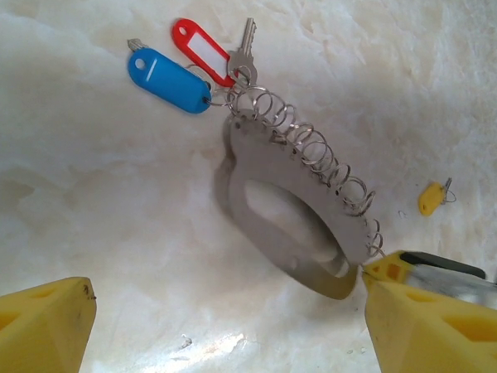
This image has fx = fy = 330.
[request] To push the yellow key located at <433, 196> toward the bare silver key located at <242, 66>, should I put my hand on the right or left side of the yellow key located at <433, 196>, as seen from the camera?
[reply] Right
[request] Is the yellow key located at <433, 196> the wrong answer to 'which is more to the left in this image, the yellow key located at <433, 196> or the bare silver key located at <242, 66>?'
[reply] Yes
